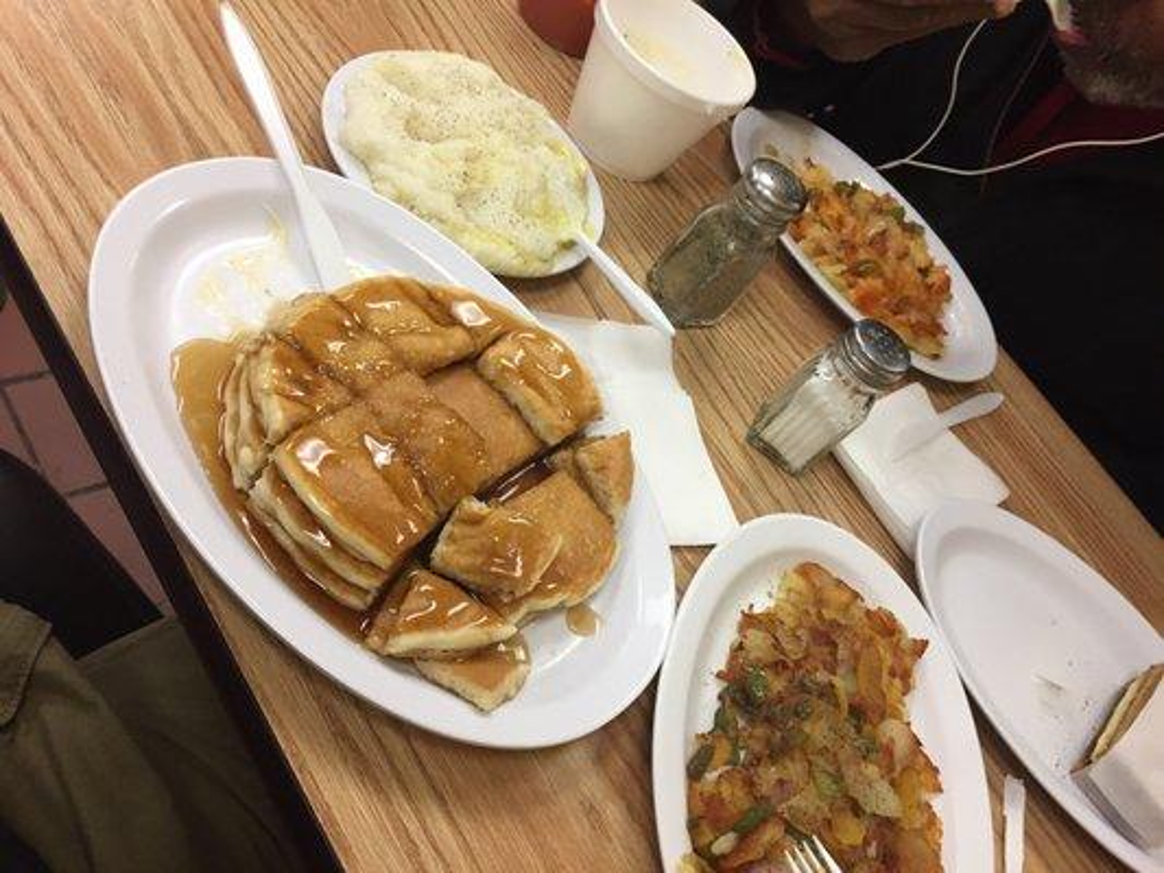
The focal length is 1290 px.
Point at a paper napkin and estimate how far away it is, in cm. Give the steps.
Pixel: (654, 424)
Endpoints: (597, 321), (717, 542)
Size in the image = sqrt((717 - 597)^2 + (542 - 321)^2) = 251 px
Actual size ≈ 12.2 cm
Depth = focal length * actual size / size in the image = 1290 * 12.2 / 251 = 62.7 cm
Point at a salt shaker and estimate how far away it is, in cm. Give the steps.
Pixel: (726, 245)
Endpoints: (667, 315), (791, 171)
Size in the image = sqrt((791 - 667)^2 + (315 - 171)^2) = 190 px
Actual size ≈ 9.8 cm
Depth = focal length * actual size / size in the image = 1290 * 9.8 / 190 = 66.5 cm
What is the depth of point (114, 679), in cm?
59.3
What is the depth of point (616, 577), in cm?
55.2
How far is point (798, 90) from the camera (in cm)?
82.0
